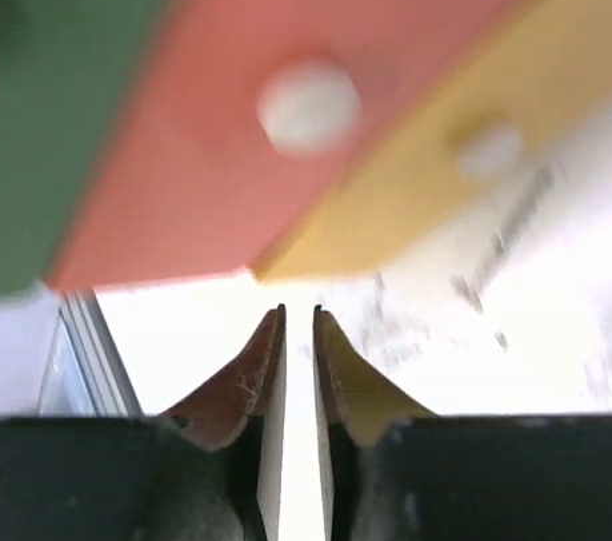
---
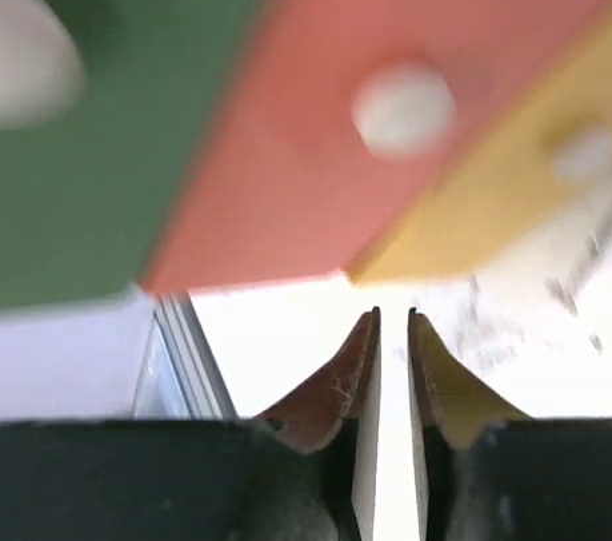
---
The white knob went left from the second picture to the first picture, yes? yes
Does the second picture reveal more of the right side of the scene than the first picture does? no
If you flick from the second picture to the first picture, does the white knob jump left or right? left
